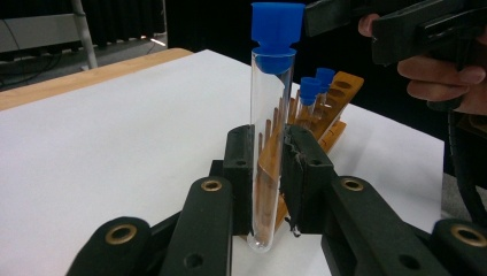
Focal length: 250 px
[request] Work out whether the blue cap at (310,87) or the test tube at (276,16) is the more distant one.
A. the test tube B. the blue cap
[reply] B.
[request] In the real world, how wide is the blue cap at (310,87), in metres?
[reply] 0.016m
